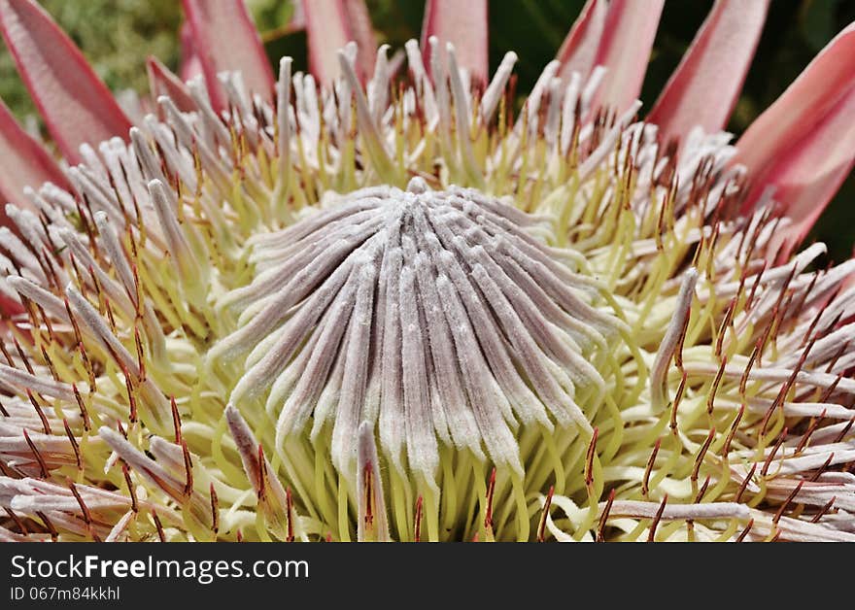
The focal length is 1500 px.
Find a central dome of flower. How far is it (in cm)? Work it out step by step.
Pixel: (419, 326)
Opposite edges: (221, 306), (614, 332)
Apparent size = √((614 - 221)² + (332 - 306)²) = 394 px
True size ≈ 6.3 cm
Depth = focal length × true size / apparent size = 1500 × 6.3 / 394 = 24.0 cm
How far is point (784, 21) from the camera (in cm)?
33.2
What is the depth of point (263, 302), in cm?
24.9
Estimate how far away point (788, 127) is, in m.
0.281
